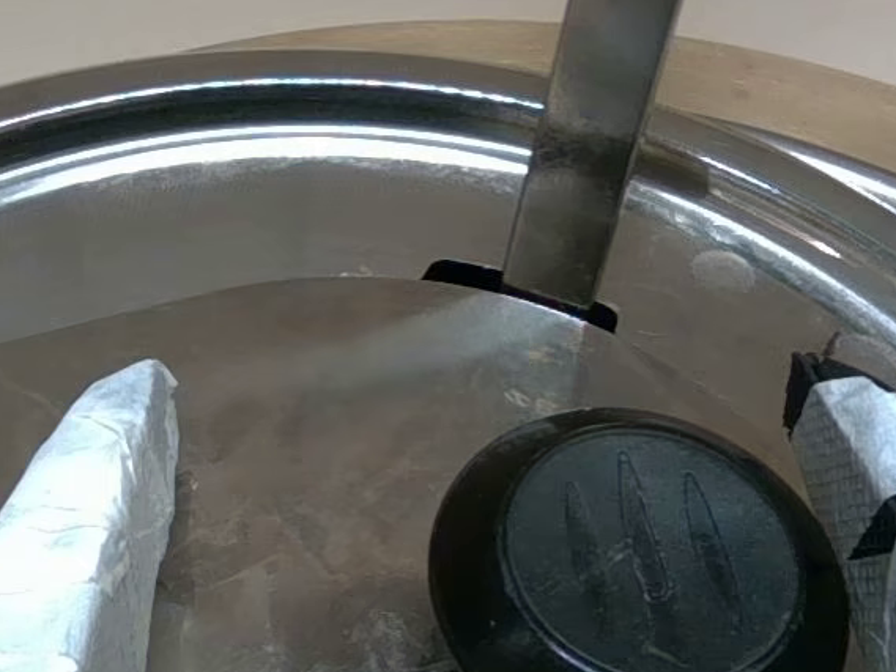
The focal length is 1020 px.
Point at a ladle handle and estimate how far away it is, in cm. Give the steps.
Position in the image: (602, 85)
Edges: (551, 65), (653, 93)
Size in pixels = √((653 - 551)² + (93 - 65)²) = 106 px
Actual size ≈ 1.4 cm
Depth = focal length · actual size / size in pixels = 1020 · 1.4 / 106 = 13.5 cm
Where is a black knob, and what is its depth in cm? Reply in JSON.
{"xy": [640, 598], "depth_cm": 9.7}
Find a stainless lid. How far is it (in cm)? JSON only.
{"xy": [277, 386], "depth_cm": 12.5}
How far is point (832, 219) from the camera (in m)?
0.140
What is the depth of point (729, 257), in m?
0.140
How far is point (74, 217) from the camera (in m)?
0.150
